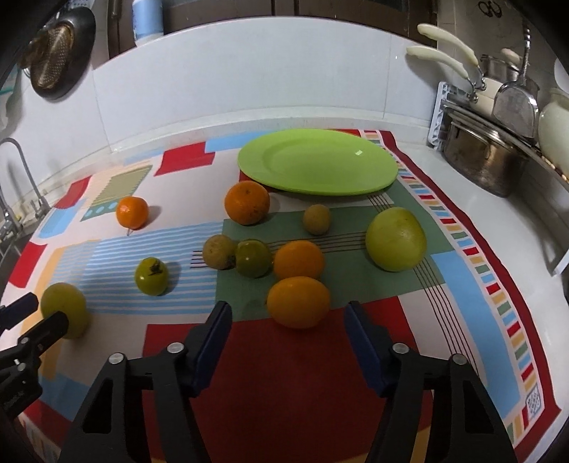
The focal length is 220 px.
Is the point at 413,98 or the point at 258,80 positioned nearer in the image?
the point at 258,80

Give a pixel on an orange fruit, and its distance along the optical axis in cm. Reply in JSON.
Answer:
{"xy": [298, 301], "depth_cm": 11.9}

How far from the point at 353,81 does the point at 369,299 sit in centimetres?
39.4

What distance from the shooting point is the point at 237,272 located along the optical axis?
6.54 inches

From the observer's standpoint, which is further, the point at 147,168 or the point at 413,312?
the point at 147,168

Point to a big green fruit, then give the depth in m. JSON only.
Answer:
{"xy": [395, 239], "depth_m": 0.137}

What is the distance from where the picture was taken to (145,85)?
258 millimetres

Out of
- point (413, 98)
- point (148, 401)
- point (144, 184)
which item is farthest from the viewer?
point (413, 98)

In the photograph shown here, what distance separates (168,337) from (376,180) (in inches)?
10.12

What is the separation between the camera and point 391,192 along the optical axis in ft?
0.800

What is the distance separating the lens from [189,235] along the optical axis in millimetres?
198

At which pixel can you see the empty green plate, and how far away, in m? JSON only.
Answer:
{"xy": [317, 162], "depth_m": 0.289}

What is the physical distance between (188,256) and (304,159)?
0.680 ft

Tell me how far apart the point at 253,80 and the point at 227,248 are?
1.069ft

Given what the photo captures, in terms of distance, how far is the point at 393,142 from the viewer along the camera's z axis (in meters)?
0.351

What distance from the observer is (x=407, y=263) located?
0.461 ft

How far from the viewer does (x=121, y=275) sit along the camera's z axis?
162 millimetres

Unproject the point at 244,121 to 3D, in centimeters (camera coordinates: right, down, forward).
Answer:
(-7.9, -22.1, 34.3)

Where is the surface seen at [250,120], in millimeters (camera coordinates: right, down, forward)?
(-68, -223, 344)

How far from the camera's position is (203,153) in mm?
334

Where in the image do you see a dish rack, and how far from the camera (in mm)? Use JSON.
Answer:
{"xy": [439, 117], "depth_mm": 333}
